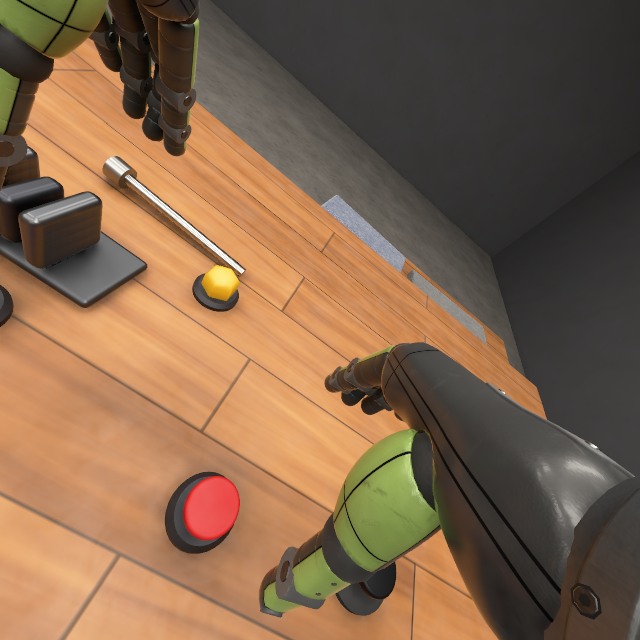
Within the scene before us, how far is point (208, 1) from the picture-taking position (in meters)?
4.072

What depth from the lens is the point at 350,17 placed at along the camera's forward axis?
3.844 m

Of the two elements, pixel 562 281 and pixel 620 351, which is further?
pixel 562 281

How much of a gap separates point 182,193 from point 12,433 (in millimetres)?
475

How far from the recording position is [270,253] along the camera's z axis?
0.639 metres

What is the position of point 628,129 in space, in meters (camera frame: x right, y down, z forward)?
(3.899, -2.408, 3.715)

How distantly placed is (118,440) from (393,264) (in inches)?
51.92

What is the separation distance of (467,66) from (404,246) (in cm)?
274.3

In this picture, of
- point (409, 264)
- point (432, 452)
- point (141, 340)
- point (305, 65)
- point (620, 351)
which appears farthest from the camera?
point (305, 65)

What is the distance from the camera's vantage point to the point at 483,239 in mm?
5011

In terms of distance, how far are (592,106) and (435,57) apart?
205.7cm

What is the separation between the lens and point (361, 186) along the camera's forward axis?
3.453m

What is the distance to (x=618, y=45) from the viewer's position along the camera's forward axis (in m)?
3.337

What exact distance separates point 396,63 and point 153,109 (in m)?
5.175

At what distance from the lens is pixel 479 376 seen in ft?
2.842

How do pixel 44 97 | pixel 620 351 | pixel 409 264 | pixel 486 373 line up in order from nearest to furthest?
pixel 44 97
pixel 486 373
pixel 409 264
pixel 620 351

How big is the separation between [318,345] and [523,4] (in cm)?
515.5

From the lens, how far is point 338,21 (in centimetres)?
390.1

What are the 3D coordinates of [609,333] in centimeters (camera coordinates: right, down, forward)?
(260.7, 12.2, 264.7)

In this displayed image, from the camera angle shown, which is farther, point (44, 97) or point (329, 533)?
point (44, 97)

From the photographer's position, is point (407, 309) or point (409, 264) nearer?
point (407, 309)

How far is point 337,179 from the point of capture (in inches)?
124.21

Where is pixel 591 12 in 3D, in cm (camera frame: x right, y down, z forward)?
(300.5, -340.4, 325.3)
